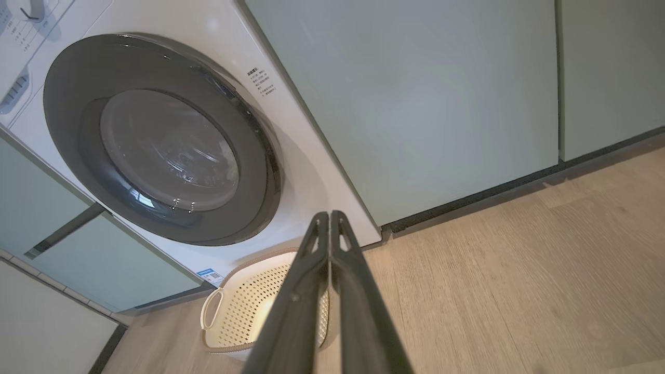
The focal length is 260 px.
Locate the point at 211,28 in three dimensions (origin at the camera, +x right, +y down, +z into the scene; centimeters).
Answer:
(-18.6, -24.9, 38.4)

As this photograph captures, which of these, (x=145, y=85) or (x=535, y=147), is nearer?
(x=145, y=85)

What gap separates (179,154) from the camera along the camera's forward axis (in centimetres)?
55.8

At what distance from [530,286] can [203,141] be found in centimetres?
70.7

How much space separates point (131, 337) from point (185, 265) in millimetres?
634

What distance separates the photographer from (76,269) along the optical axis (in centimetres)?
84.7

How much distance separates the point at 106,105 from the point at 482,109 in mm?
724

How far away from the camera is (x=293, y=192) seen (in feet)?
1.950

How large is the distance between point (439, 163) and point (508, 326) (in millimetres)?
326

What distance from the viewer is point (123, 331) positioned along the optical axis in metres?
1.120

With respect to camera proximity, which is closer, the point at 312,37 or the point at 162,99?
the point at 312,37

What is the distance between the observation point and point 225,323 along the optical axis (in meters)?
0.654

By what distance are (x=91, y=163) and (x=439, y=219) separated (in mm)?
854

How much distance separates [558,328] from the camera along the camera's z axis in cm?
40.3

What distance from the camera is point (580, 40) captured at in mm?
392

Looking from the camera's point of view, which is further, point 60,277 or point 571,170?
point 60,277

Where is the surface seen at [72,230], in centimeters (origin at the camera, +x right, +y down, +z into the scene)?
(-76.7, 12.2, 71.7)

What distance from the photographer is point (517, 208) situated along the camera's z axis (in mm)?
610

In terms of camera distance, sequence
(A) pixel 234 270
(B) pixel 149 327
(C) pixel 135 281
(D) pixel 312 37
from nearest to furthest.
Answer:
1. (D) pixel 312 37
2. (A) pixel 234 270
3. (C) pixel 135 281
4. (B) pixel 149 327

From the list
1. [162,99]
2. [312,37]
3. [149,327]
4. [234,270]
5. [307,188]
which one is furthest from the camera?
[149,327]

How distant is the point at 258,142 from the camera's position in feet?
1.507

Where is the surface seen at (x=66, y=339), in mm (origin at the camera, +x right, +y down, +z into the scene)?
(-1059, 599, 943)

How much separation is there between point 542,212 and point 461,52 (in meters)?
0.424
